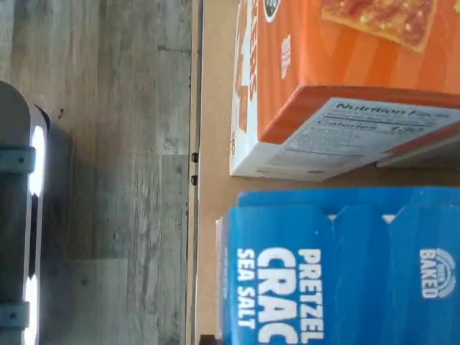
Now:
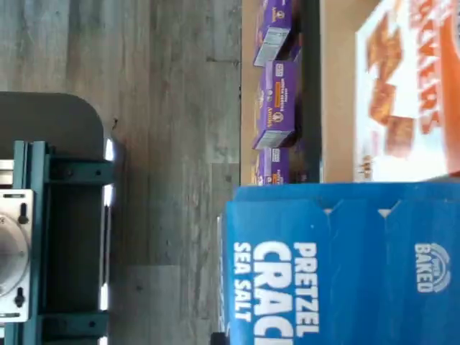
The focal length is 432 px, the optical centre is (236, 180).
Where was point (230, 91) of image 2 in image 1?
[181, 81]
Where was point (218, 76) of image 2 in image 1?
[170, 65]
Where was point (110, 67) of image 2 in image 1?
[56, 55]
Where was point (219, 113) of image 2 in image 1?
[170, 104]
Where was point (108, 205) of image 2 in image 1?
[38, 194]
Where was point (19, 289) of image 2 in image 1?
out of view
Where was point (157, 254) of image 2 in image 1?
[103, 247]
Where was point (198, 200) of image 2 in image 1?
[148, 192]
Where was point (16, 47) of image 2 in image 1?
out of view
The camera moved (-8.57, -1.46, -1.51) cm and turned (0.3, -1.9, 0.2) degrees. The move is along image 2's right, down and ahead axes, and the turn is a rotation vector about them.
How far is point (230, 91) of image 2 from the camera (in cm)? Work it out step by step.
Match in image 1: (181, 81)
Lens distortion: small
With the camera's turn undone = (181, 81) rotated by (-0.3, 1.9, -0.2) degrees = (195, 84)
Disparity in x = 195 - 230 = -35 px
Pixels from centre = 195 - 236 = -41 px
Depth = (focal length * move right - pixels from centre * move ahead) / disparity = (432 * (-8.57) - (-41) * (-1.51)) / (-35) = (-3702.24 - 61.91) / (-35) = -3764.15 / (-35) = 107.5 cm
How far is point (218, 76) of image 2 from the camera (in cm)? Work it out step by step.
Match in image 1: (170, 65)
Lens distortion: small
With the camera's turn undone = (170, 65) rotated by (-0.3, 1.9, -0.2) degrees = (184, 68)
Disparity in x = 184 - 218 = -34 px
Pixels from centre = 184 - 236 = -52 px
Depth = (focal length * move right - pixels from centre * move ahead) / disparity = (432 * (-8.57) - (-52) * (-1.51)) / (-34) = (-3702.24 - 78.52) / (-34) = -3780.76 / (-34) = 111.2 cm
